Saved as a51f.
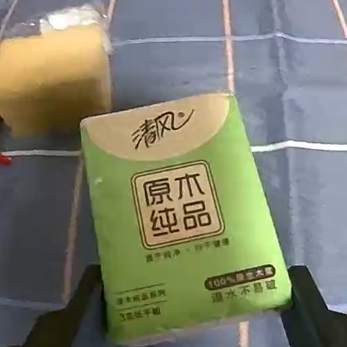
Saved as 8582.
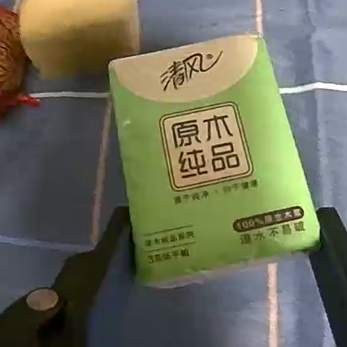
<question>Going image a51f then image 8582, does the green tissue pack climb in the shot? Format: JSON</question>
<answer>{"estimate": "yes"}</answer>
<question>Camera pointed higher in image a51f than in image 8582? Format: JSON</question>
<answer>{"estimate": "yes"}</answer>
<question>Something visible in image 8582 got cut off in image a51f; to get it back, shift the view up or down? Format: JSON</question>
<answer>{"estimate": "down"}</answer>
